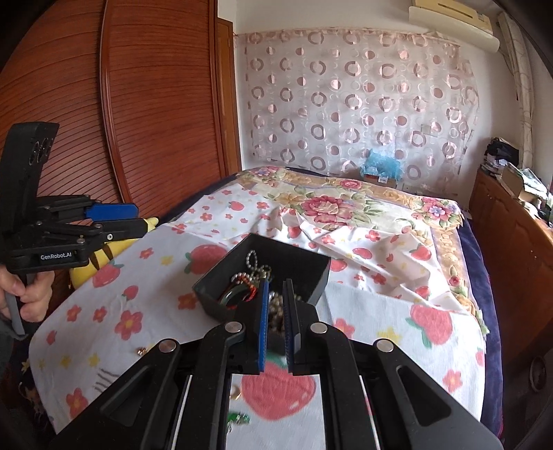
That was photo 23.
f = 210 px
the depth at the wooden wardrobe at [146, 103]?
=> 0.697 metres
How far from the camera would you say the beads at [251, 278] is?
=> 0.296 metres
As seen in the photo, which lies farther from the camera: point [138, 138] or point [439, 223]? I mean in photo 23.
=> point [439, 223]
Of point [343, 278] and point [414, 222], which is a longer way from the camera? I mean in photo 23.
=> point [414, 222]
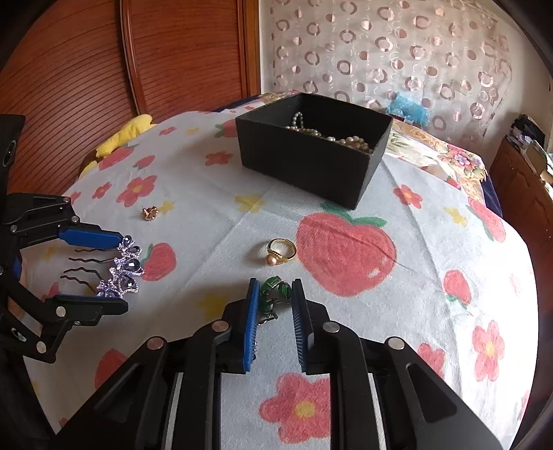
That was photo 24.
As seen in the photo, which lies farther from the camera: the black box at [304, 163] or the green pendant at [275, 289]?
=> the black box
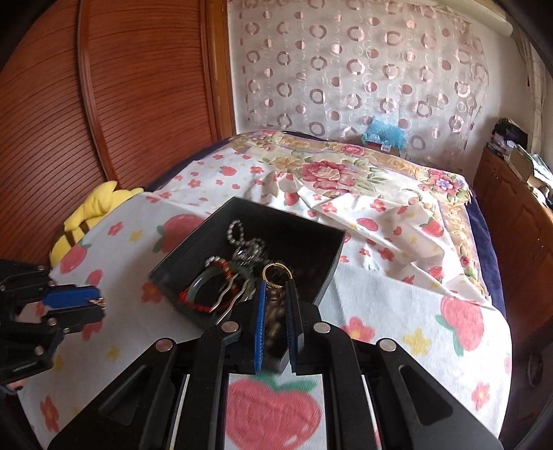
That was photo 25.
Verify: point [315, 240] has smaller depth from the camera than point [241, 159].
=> yes
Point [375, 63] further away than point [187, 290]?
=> yes
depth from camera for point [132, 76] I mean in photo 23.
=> 0.570 metres
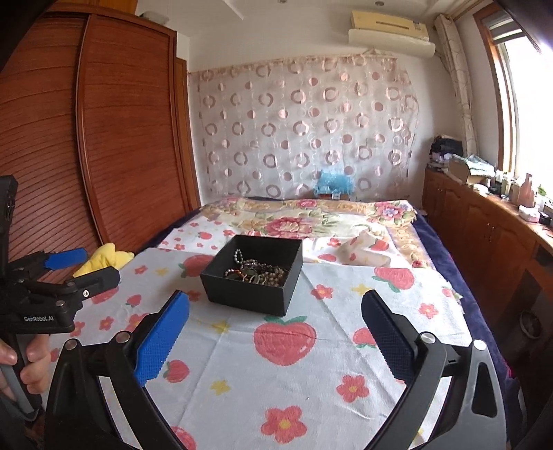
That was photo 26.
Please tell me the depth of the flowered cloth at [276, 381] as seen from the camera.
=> 0.193 metres
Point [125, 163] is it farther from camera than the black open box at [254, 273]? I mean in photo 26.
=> yes
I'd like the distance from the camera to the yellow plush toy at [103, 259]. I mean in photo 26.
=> 0.525 metres
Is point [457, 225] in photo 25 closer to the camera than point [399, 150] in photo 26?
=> yes
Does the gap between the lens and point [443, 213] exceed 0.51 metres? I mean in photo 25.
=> yes
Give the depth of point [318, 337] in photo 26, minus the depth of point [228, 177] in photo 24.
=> 0.035 metres
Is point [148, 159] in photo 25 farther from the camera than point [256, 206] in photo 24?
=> yes
